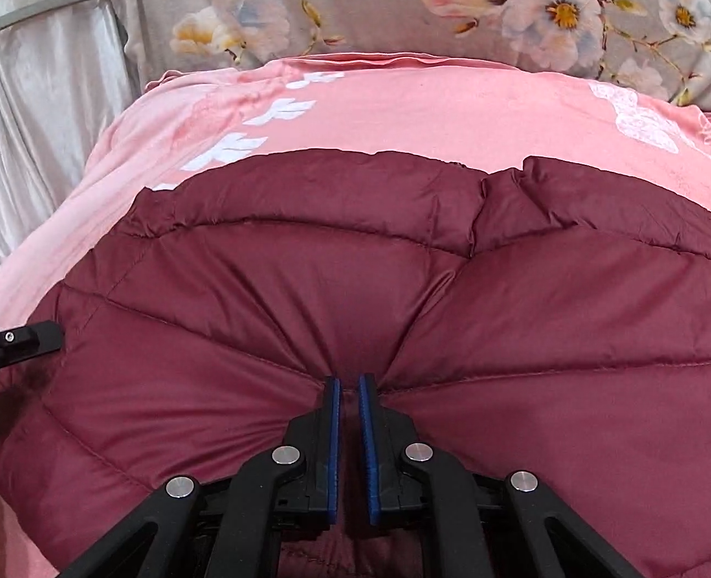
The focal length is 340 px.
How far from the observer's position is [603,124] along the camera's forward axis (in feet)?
1.095

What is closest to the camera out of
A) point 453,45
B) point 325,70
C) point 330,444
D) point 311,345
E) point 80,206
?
point 330,444

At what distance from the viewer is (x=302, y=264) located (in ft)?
0.454

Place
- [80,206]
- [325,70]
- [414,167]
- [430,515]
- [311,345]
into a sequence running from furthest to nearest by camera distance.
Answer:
[325,70], [80,206], [414,167], [311,345], [430,515]

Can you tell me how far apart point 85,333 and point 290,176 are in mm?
134

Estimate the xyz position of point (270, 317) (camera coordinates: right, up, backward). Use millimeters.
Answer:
(-33, -11, -130)

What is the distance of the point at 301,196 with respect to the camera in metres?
0.157

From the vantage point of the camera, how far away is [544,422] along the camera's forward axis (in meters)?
0.081

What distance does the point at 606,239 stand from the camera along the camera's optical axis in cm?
11.3

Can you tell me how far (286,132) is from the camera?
407 millimetres

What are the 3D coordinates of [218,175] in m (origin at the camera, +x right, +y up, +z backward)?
(-0.081, 0.068, -0.183)

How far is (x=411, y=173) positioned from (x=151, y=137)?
535mm

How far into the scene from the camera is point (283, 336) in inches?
4.99

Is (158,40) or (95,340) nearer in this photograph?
(95,340)

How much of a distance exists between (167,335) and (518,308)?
13.6 centimetres

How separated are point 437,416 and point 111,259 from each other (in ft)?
0.629

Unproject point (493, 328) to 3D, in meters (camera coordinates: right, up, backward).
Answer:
(0.045, -0.013, -0.105)

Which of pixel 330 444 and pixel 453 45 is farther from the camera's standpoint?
pixel 453 45

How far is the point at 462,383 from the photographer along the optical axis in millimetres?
101

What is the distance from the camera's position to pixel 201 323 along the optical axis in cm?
12.9

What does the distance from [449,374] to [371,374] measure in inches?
1.03

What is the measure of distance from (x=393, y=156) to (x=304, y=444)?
5.74 inches

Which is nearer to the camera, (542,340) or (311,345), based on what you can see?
(542,340)
